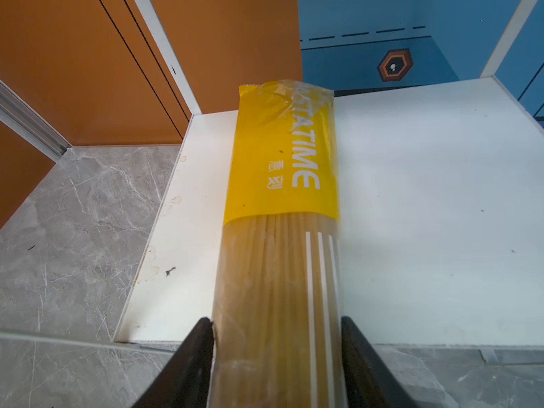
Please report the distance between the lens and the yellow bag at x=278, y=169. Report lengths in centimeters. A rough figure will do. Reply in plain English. Seen from the camera, the yellow bag at x=278, y=169 lies at a depth of 14 cm.
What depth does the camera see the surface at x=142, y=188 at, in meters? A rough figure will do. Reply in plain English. The camera is separated from the surface at x=142, y=188 by 0.44 m.
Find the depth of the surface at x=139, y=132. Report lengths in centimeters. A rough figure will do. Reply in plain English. The camera sees the surface at x=139, y=132 at a depth of 52 cm.
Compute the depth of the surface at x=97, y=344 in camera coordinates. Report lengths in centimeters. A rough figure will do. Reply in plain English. The z-distance from the camera to the surface at x=97, y=344 is 30 cm.
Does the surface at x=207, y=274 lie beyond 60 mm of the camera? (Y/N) Y.
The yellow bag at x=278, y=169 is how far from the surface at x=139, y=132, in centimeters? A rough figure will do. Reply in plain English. In the real scene, the surface at x=139, y=132 and the yellow bag at x=278, y=169 are separated by 50 cm, point to point.
